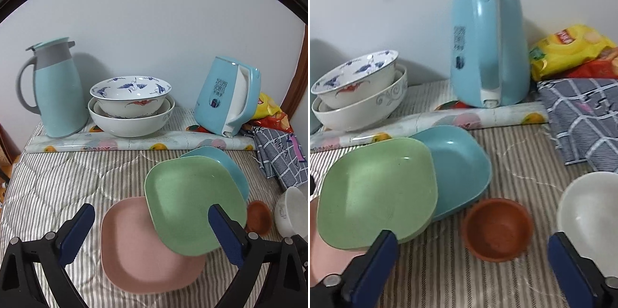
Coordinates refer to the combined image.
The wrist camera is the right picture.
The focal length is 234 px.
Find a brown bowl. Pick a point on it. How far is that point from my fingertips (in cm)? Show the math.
Where the fingertips would meet: pixel (474, 237), depth: about 12.9 cm
Brown bowl: pixel (497, 230), depth: about 25.0 cm
Ahead = object depth - fingertip depth = 25.0 - 12.9 = 12.1 cm
Right of the fingertips: about 2.7 cm
Down from the fingertips: about 2.6 cm
Total distance = sqrt(ahead^2 + right^2 + down^2) = sqrt(12.1^2 + 2.7^2 + 2.6^2) = 12.7 cm
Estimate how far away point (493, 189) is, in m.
0.298
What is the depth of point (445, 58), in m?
0.469
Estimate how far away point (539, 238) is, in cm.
24.9
